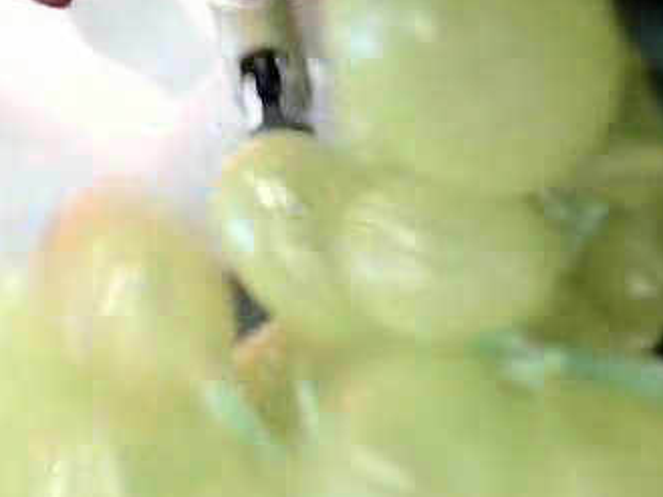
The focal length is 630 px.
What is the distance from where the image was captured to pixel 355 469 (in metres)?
0.06

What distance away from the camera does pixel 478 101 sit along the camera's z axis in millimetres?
57

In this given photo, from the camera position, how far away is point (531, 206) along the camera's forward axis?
0.210 feet

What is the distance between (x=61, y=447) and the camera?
7.3 centimetres

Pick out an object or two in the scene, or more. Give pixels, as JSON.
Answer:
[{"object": "grapes", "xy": [436, 401]}]

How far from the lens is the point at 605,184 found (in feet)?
0.22

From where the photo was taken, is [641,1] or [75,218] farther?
[75,218]

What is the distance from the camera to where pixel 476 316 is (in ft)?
0.21

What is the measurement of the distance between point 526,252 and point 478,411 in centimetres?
1.8

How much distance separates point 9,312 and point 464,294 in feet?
0.17

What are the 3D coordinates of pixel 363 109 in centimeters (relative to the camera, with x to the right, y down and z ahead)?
(0.3, -1.4, 6.3)

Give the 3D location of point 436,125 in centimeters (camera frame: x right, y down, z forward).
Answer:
(1.0, -1.2, 6.0)

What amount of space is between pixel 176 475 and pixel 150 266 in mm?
23

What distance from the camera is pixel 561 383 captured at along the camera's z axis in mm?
70

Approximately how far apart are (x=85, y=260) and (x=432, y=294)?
0.04 meters

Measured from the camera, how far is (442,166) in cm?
6.2

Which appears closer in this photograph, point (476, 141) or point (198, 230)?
point (476, 141)
